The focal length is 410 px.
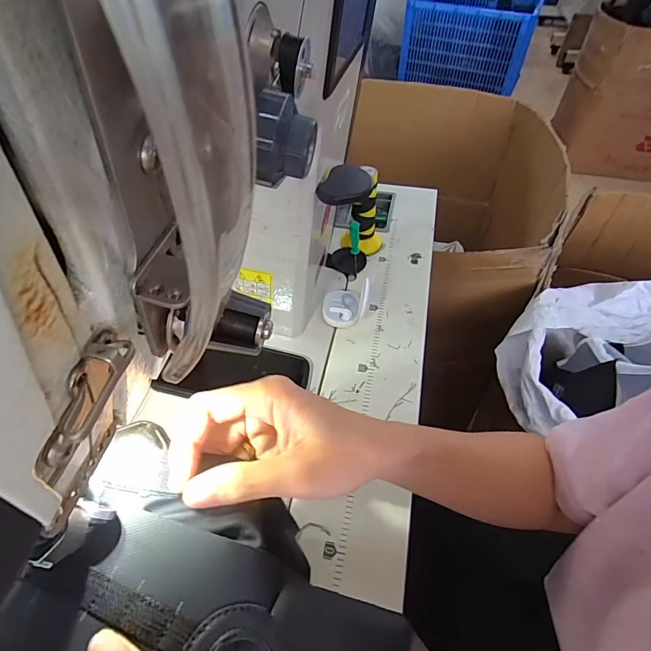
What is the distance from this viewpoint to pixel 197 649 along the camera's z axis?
0.623 ft

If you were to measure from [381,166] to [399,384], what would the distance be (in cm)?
102.6

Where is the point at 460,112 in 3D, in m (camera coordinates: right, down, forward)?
(0.387, -0.614, 1.195)

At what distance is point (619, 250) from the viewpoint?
1.020 meters

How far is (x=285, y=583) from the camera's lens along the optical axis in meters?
0.224

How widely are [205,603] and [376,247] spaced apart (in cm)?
51.6

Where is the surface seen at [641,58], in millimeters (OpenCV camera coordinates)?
(1284, -1083, 1685)

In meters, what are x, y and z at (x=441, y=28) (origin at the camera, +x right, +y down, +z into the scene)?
(0.618, -1.584, 2.213)

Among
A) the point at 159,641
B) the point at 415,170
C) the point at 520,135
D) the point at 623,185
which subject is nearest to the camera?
the point at 159,641

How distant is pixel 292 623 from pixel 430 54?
9.283 feet

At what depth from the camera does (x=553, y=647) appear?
1.316 ft

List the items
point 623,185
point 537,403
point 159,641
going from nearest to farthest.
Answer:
point 159,641 → point 537,403 → point 623,185

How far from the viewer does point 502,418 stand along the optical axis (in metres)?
1.028

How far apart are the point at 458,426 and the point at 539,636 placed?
0.651 metres

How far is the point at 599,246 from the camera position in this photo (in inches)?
40.47

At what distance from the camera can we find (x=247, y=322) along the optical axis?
137 millimetres

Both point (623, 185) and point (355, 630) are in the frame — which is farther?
point (623, 185)

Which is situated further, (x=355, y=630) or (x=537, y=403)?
(x=537, y=403)

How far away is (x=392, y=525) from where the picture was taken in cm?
37.8

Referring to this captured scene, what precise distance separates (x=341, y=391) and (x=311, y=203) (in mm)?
215

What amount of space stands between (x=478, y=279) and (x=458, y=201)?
70.9 centimetres

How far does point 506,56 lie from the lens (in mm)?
2183

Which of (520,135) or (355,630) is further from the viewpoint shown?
(520,135)
